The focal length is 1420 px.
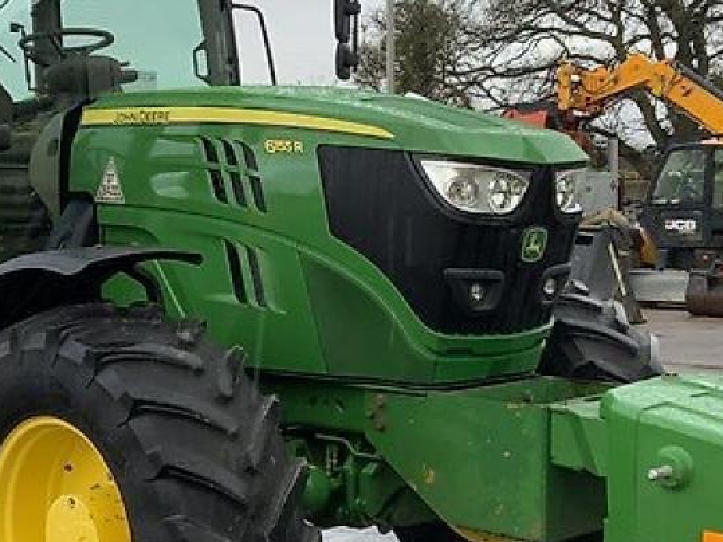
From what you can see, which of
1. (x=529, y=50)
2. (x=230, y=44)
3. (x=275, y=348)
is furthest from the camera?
(x=529, y=50)

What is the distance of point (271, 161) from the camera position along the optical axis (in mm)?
3715

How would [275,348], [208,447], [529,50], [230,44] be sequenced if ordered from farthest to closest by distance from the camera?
[529,50] > [230,44] > [275,348] > [208,447]

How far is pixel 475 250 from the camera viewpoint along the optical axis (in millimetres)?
3676

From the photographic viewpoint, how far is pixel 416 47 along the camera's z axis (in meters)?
29.1

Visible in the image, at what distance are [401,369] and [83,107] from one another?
4.17 ft

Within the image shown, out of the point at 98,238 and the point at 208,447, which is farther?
the point at 98,238

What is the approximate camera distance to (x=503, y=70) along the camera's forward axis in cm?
2854

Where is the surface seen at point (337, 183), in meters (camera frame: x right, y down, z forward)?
(-0.06, -0.22, 3.64)

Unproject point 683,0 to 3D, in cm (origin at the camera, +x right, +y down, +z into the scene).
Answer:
(623, -524, 2792)

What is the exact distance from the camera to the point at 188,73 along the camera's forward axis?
4841 millimetres

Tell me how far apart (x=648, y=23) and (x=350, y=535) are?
23.7 meters

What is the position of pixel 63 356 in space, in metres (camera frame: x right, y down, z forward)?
(-0.72, 0.20, 3.39)

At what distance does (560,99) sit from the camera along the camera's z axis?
59.4ft

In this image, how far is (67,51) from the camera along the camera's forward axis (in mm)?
4551

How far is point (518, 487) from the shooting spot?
3503 millimetres

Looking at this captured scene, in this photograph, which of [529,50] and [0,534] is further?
[529,50]

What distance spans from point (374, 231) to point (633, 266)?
1574cm

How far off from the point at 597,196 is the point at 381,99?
14371 mm

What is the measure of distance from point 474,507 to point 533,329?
649mm

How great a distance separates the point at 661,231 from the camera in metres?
18.0

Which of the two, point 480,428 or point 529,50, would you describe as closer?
point 480,428

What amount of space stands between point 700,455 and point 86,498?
4.88 feet
